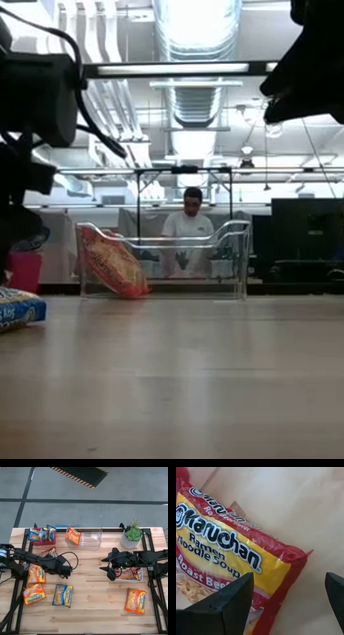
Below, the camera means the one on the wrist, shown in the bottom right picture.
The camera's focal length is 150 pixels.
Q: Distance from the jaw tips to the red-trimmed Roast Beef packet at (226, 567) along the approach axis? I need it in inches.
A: 0.5 in
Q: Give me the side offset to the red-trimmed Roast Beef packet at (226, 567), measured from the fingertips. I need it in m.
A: Left: 0.050 m
